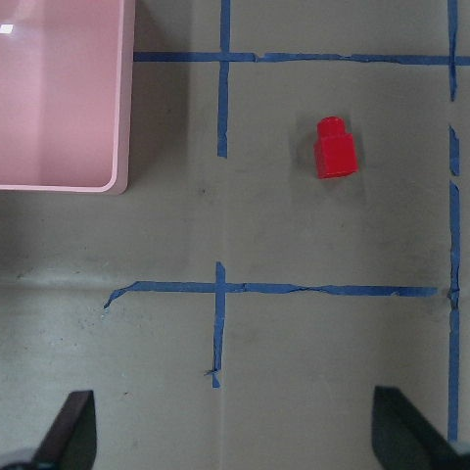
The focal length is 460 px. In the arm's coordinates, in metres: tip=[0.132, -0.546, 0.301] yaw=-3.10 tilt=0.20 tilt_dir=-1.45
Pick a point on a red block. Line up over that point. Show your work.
Red block: at (333, 149)
Where the gripper would land: (216, 318)
Error right in the picture ~ 0.116 m
Error up in the picture ~ 0.162 m
Picture right, in the arm's axes = (cos(yaw), sin(yaw)) = (cos(-3.10), sin(-3.10)) = (-0.999, -0.042)
Picture up, in the arm's axes = (-sin(yaw), cos(yaw)) = (0.042, -0.999)
Move = error right * picture right + error up * picture up = 0.116 * (-0.999, -0.042) + 0.162 * (0.042, -0.999) = (-0.109, -0.167) m
New position = tip + move = (0.132, -0.546) + (-0.109, -0.167) = (0.023, -0.713) m
Distance to move = sqrt((-0.109)**2 + (-0.167)**2) = 0.199 m
Already lined up (within 0.02 m)? 0.199 >= 0.02, so no
